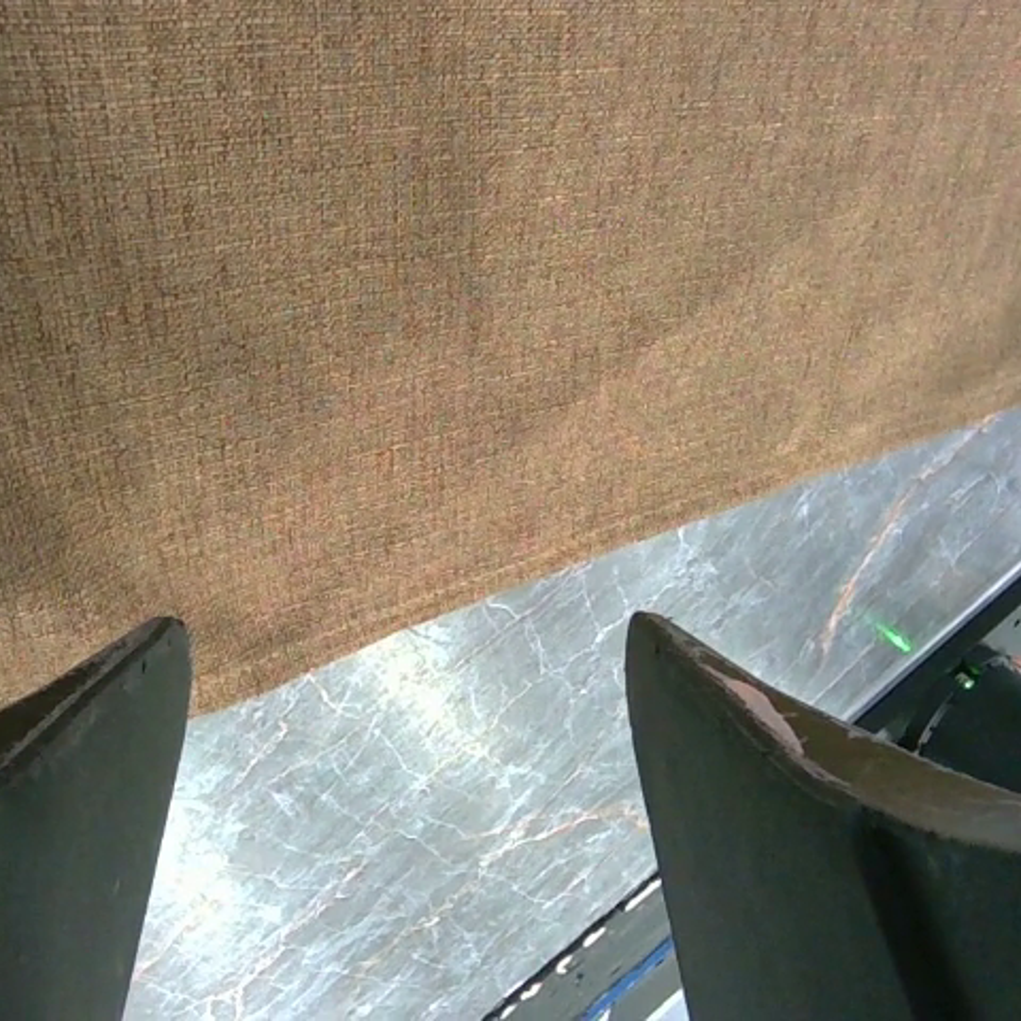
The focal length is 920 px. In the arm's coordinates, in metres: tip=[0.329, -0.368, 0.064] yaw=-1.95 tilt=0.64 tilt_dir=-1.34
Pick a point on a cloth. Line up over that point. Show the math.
Cloth: at (335, 303)
Going straight down, the gripper lands at: (277, 502)
Error right in the picture ≈ 0.015 m
Error up in the picture ≈ 0.039 m
Picture right, in the arm's axes = (cos(yaw), sin(yaw)) = (cos(-1.95), sin(-1.95)) = (-0.370, -0.929)
Picture up, in the arm's axes = (-sin(yaw), cos(yaw)) = (0.929, -0.370)
Move = error right × picture right + error up × picture up = 0.015 × (-0.370, -0.929) + 0.039 × (0.929, -0.370) = (0.031, -0.028) m
New position = tip + move = (0.329, -0.368) + (0.031, -0.028) = (0.360, -0.396) m
Length of the move = √(0.031² + (-0.028)²) = 0.042 m
Lined up to begin with (within 0.02 m)? 0.042 ≥ 0.02, so no
